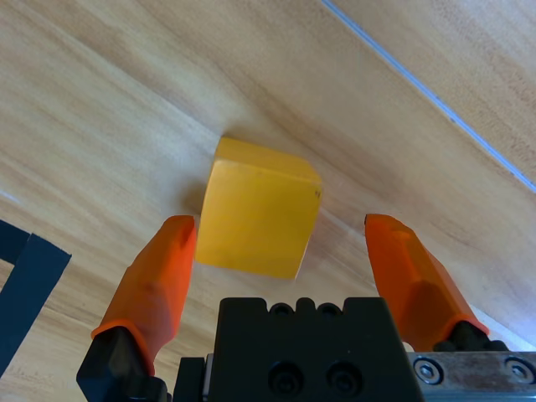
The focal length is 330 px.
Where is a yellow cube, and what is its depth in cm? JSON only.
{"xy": [260, 219], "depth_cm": 11.4}
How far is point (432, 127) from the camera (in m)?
0.15
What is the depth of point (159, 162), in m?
0.14
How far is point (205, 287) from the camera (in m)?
0.17
